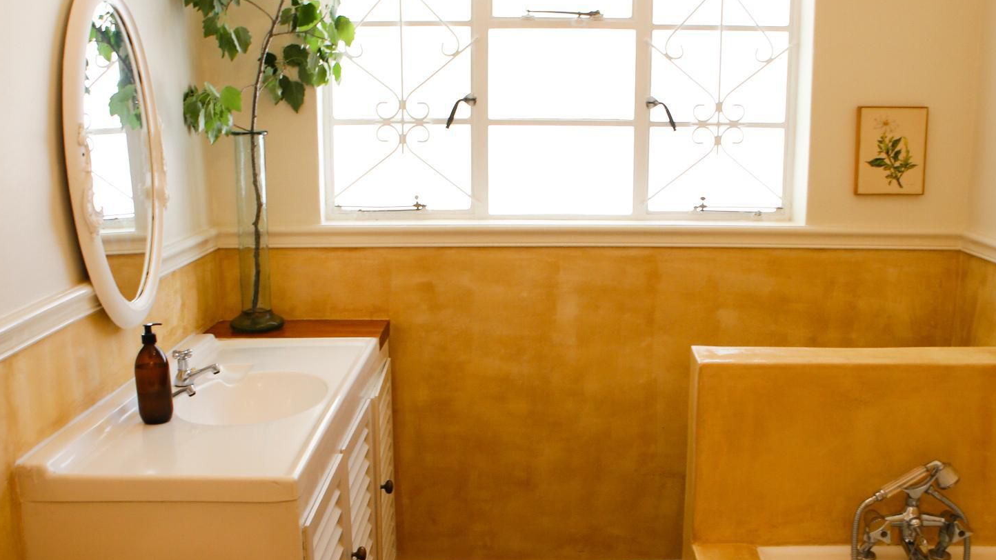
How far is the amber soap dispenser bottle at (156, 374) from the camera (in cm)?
171.5
